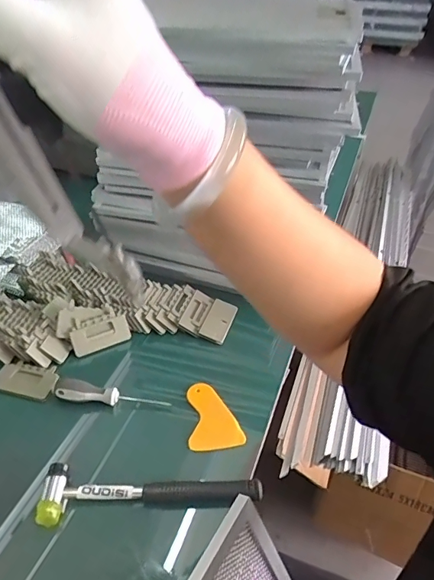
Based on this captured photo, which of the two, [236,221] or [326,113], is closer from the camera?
[236,221]

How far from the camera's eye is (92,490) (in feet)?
1.571

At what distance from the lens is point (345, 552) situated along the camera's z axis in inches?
44.49

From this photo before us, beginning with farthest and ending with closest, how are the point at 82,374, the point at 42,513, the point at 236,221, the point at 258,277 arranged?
the point at 82,374, the point at 42,513, the point at 258,277, the point at 236,221

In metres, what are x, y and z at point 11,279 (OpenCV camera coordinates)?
(-0.348, -0.017, 0.727)

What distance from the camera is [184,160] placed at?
21.2 cm

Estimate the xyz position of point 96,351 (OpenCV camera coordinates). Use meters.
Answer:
(-0.184, 0.094, 0.657)

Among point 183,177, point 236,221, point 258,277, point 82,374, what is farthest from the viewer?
point 82,374

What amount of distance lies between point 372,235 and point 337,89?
38.55 inches

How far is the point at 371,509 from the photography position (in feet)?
2.743

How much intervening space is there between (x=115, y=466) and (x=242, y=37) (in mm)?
887

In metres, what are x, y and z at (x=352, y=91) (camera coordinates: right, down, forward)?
(0.165, -0.241, 0.523)

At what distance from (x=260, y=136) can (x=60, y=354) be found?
1.374ft

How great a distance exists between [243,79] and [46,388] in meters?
0.478

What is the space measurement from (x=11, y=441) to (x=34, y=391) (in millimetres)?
184

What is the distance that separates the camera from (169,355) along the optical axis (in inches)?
34.76

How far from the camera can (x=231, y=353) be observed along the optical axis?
2.680ft

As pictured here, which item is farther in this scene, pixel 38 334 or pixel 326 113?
pixel 38 334

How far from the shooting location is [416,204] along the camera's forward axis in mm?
1626

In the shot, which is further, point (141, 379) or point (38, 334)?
point (141, 379)

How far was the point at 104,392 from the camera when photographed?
1.887 feet

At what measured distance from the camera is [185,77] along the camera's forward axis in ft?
0.705

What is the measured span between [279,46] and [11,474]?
0.720 metres
